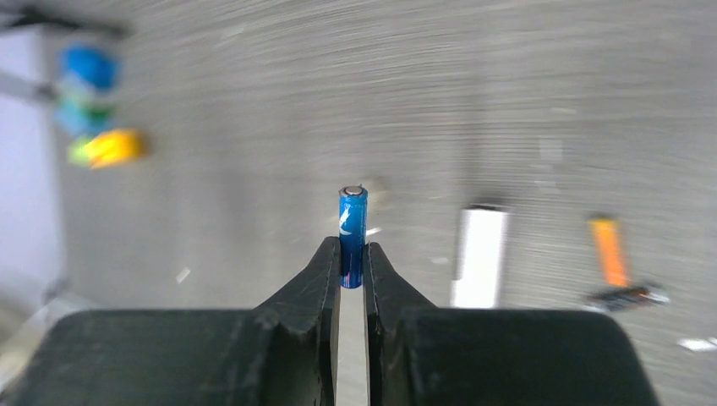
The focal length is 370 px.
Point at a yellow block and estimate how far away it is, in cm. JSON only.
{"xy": [115, 148], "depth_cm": 43.5}
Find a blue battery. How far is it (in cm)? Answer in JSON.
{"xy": [352, 194], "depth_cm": 13.6}
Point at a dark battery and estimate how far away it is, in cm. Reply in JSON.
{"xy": [628, 298], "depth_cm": 23.0}
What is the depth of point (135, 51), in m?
0.443
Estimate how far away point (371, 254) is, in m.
0.120
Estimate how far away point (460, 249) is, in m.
0.282
